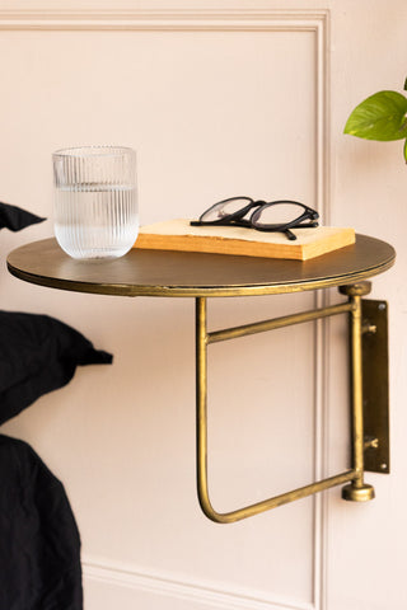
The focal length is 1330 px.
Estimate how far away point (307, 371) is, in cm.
126.1
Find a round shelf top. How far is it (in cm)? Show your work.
Position in the image: (199, 270)
Edge pixels: (12, 270), (393, 262)
Size in the image = sqrt((393 - 12)**2 + (270 - 262)**2) = 381 px
Physical size ~ 28.5 cm
Distance = focal length * physical size / size in the image = 1330 * 28.5 / 381 = 99.5 cm
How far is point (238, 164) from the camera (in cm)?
124.9
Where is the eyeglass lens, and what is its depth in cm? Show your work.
Position in the image: (224, 209)
Edge pixels: (201, 219), (249, 200)
Size in the image = sqrt((249 - 201)**2 + (219 - 200)**2) = 52 px
Physical size ~ 4.5 cm
Distance = focal length * physical size / size in the image = 1330 * 4.5 / 52 = 115.1 cm
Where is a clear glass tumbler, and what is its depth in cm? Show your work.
Position in the image: (96, 201)
Edge pixels: (93, 146), (97, 257)
Size in the image = sqrt((97 - 93)**2 + (257 - 146)**2) = 111 px
Physical size ~ 8.7 cm
Distance = focal length * physical size / size in the image = 1330 * 8.7 / 111 = 104.2 cm
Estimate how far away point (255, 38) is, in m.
1.221
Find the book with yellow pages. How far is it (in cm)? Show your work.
Position in the image: (243, 239)
Edge pixels: (139, 237), (352, 242)
Size in the image = sqrt((352 - 139)**2 + (242 - 237)**2) = 213 px
Physical size ~ 16.9 cm
Distance = focal length * physical size / size in the image = 1330 * 16.9 / 213 = 105.5 cm
